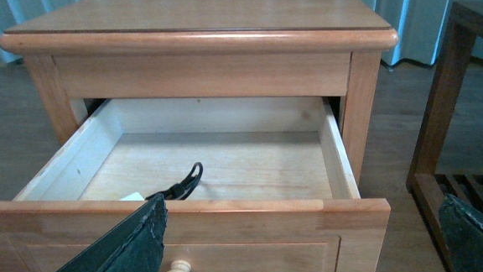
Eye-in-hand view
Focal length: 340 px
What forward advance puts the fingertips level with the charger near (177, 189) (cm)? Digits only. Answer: 25.2
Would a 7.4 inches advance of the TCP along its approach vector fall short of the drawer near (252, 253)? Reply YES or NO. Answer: NO
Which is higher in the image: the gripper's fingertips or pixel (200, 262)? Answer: the gripper's fingertips
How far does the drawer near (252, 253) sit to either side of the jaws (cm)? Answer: 2.3 left
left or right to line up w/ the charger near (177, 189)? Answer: left
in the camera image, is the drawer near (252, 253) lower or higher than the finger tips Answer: lower
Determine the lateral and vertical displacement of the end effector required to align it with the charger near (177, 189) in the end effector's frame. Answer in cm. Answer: 12.5 left, 21.1 down
